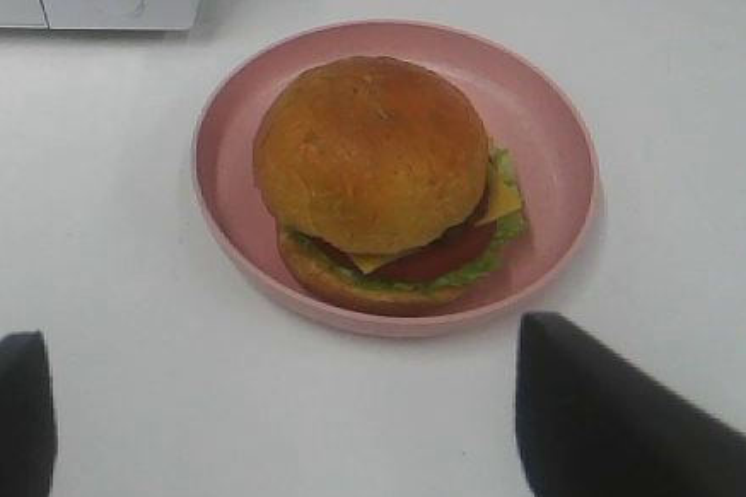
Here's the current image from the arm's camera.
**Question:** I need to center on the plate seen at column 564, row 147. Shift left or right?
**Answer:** right

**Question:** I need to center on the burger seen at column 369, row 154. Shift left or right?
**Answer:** right

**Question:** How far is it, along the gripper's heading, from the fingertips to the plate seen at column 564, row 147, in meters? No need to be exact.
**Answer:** 0.32 meters

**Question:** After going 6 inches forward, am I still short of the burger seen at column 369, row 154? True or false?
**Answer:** true

